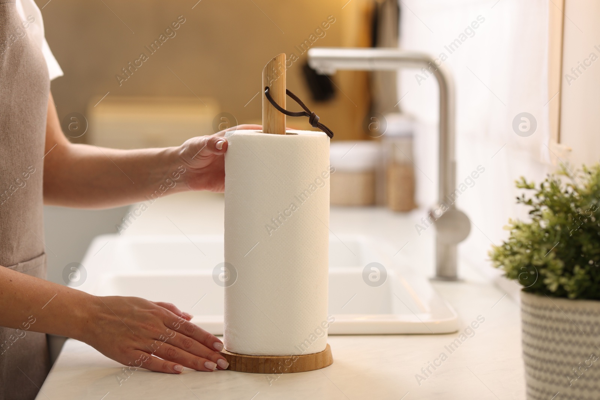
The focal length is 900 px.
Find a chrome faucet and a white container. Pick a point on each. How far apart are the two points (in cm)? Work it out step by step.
Chrome faucet: at (447, 184), depth ≈ 127.4 cm
White container: at (354, 172), depth ≈ 201.9 cm
Difference in the image plane ≈ 9.5 cm
Depth difference = 201.9 - 127.4 = 74.5 cm
Distance = √(difference in the image plane² + depth difference²) = √(9.5² + 74.5²) = 75.1 cm
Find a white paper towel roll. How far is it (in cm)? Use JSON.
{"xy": [276, 241], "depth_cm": 88.8}
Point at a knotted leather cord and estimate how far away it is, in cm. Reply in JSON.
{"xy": [299, 113], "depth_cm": 91.7}
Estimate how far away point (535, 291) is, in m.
0.782
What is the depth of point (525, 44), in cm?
118.1
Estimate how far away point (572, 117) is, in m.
1.064
